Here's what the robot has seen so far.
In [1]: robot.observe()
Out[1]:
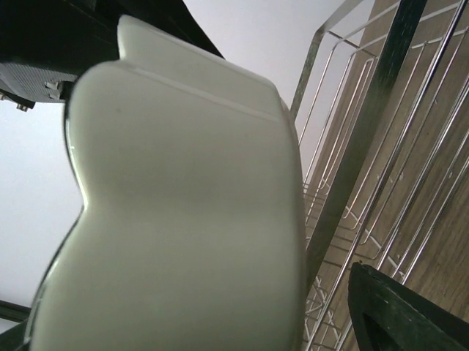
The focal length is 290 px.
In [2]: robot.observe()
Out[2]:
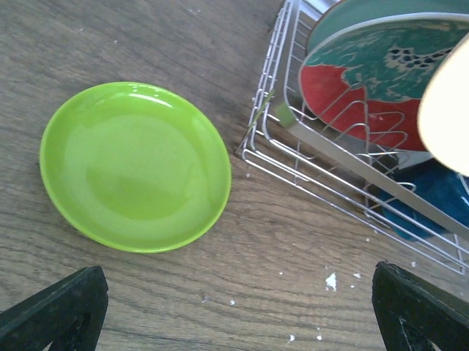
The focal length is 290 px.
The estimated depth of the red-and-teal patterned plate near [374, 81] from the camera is 29 centimetres.
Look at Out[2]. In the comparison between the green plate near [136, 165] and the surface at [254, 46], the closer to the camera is the green plate near [136, 165].
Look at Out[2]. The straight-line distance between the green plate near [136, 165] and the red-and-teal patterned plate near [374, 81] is 25 centimetres.
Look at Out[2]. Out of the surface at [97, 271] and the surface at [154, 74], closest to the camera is the surface at [97, 271].
